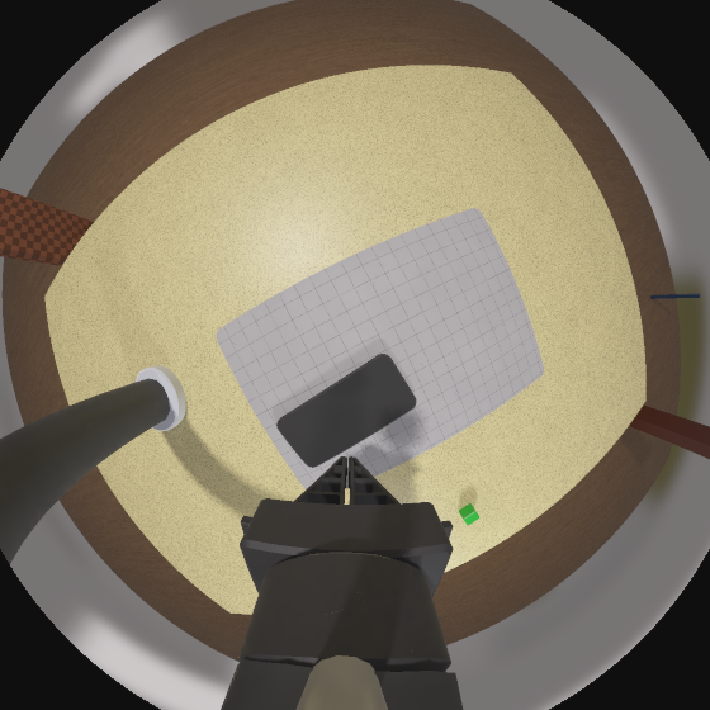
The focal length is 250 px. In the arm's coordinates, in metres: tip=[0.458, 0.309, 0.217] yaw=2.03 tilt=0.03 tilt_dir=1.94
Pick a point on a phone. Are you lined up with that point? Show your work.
Phone: at (348, 411)
Where the gripper would land: (345, 413)
Error right in the image ≈ 0.003 m
Error up in the image ≈ 0.002 m
Image right, in the arm's axes = (cos(yaw), sin(yaw)) = (cos(2.03), sin(2.03)) = (-0.443, 0.896)
Image up, in the arm's axes = (-sin(yaw), cos(yaw)) = (-0.896, -0.443)
Move = error right × image right + error up × image up = 0.003 × (-0.443, 0.896) + 0.002 × (-0.896, -0.443) = (-0.003, 0.002) m
New position = tip + move = (0.458, 0.309) + (-0.003, 0.002) = (0.455, 0.311) m
Length of the move = √((-0.003)² + 0.002²) = 0.004 m
Lined up (within 0.02 m)? 0.004 < 0.02, so yes
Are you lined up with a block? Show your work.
Block: at (469, 514)
Where the gripper would land: (345, 413)
Error right in the image ≈ 0.186 m
Error up in the image ≈ -0.166 m
Image right, in the arm's axes = (cos(yaw), sin(yaw)) = (cos(2.03), sin(2.03)) = (-0.443, 0.896)
Image up, in the arm's axes = (-sin(yaw), cos(yaw)) = (-0.896, -0.443)
Move = error right × image right + error up × image up = 0.186 × (-0.443, 0.896) + (-0.166) × (-0.896, -0.443) = (0.066, 0.240) m
New position = tip + move = (0.458, 0.309) + (0.066, 0.240) = (0.524, 0.549) m
Length of the move = √(0.066² + 0.240²) = 0.249 m
Lined up (within 0.02 m)? 0.249 ≥ 0.02, so no
